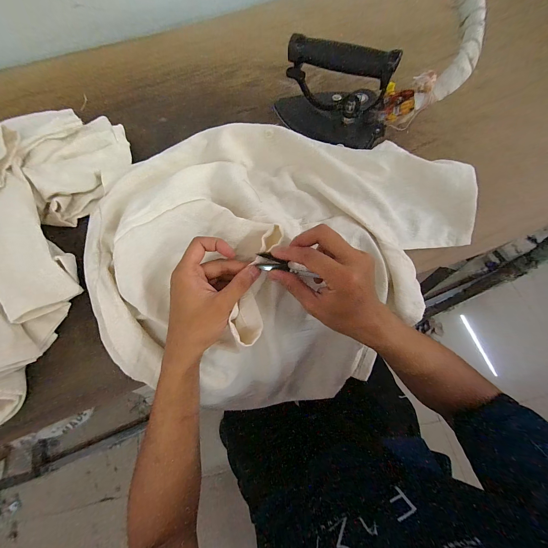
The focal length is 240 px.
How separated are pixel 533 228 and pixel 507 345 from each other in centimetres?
115.0

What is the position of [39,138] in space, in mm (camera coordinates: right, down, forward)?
(-363, -210, 378)

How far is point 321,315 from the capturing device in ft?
0.840

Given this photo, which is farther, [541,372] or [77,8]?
[541,372]

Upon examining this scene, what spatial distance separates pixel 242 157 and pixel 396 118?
23.8 centimetres

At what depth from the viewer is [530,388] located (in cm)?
126.4

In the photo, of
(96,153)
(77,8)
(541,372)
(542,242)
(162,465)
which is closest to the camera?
(162,465)

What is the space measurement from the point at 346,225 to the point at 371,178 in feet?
0.278

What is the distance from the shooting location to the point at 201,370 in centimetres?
31.9

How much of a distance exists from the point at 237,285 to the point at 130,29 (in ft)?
2.938

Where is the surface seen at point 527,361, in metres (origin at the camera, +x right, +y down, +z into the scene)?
(1.291, 0.445, 1.243)

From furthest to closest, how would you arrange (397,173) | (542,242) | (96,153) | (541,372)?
(541,372) → (542,242) → (96,153) → (397,173)

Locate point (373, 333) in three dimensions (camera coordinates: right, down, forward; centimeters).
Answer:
(10.6, 6.3, 25.9)

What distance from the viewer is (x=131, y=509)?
276 mm

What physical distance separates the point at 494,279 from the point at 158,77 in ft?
3.182

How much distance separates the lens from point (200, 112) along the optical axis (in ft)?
1.539

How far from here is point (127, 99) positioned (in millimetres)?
486

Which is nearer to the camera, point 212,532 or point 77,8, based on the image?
point 212,532

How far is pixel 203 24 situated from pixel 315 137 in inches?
20.42

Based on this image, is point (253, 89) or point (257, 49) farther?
point (257, 49)

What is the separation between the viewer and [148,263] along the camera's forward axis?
290mm

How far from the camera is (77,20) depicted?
62.0 centimetres

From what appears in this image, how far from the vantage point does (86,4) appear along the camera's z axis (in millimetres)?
609
